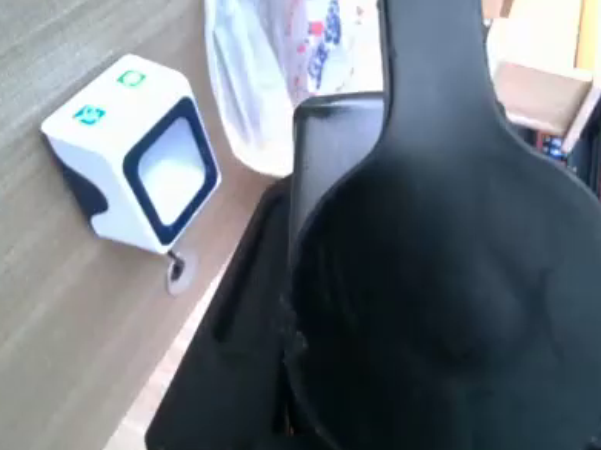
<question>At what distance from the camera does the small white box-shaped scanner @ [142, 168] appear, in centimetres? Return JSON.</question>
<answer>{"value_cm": 34.9}</answer>
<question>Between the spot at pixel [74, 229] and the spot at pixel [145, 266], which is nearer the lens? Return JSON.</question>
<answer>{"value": "spot at pixel [74, 229]"}</answer>
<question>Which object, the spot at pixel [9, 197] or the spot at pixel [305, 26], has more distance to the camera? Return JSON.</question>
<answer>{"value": "spot at pixel [305, 26]"}</answer>
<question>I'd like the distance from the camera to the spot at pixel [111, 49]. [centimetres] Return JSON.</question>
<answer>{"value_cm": 36.2}</answer>
